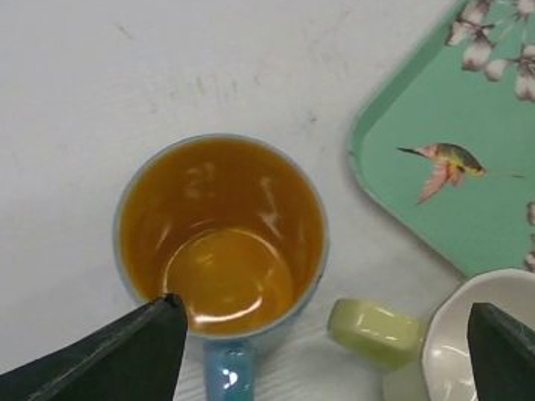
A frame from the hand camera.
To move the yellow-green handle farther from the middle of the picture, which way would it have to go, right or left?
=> Right
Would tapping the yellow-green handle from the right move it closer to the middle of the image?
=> Yes
